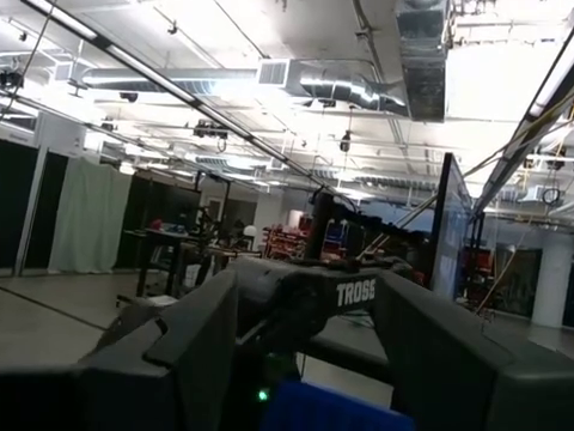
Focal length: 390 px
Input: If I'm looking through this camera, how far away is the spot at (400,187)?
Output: 511 cm.
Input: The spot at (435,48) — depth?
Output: 254 cm.
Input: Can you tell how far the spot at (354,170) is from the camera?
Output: 519 cm.
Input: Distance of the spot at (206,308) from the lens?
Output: 8 cm.
